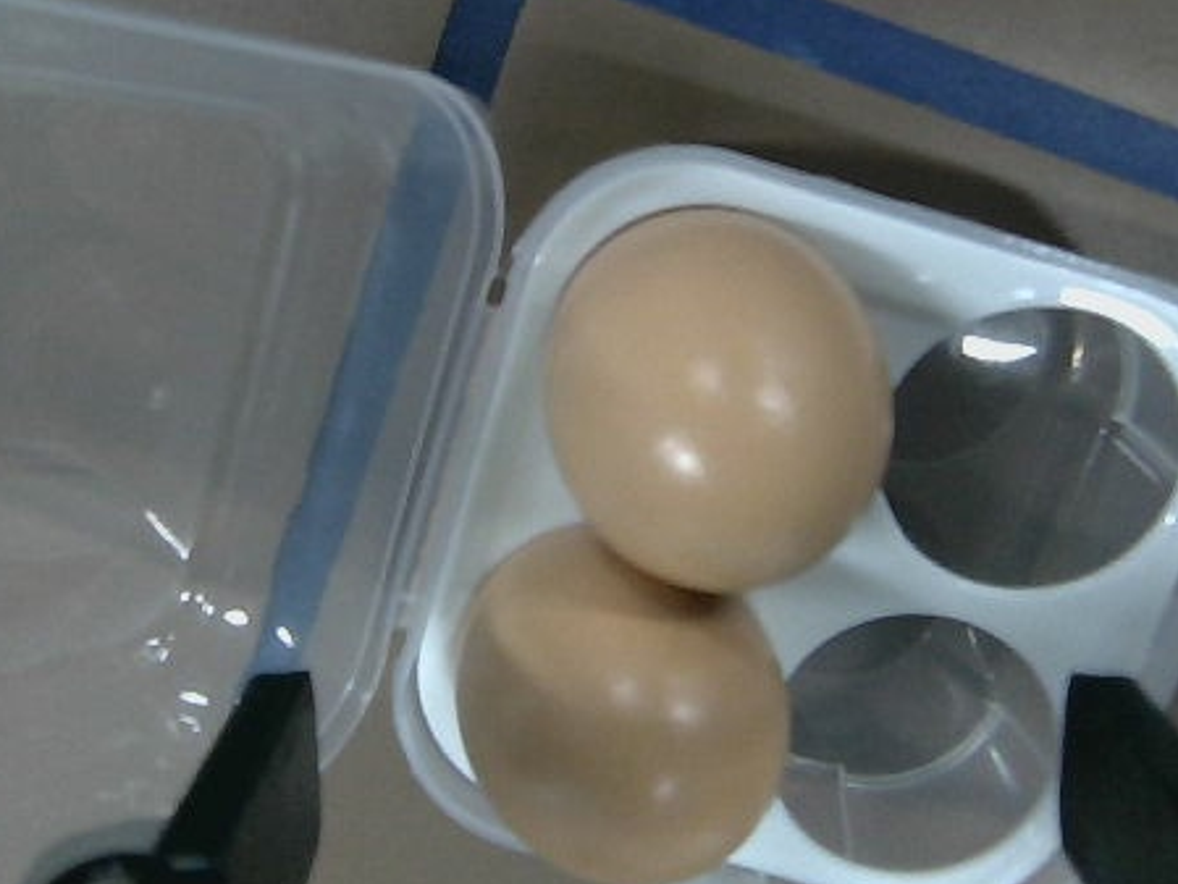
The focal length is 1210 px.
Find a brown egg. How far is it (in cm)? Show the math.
Location: (620, 693)
Endpoints: (462, 642), (773, 795)
Size in pixels = sqrt((773 - 462)**2 + (795 - 642)**2) = 347 px
Real size ~ 4.3 cm
Distance from the camera = focal length * real size / size in pixels = 1210 * 4.3 / 347 = 15.0 cm
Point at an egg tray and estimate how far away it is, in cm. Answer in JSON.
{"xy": [911, 822], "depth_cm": 18.3}
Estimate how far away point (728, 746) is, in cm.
14.3
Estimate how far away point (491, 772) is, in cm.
15.2
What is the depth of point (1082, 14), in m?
0.18
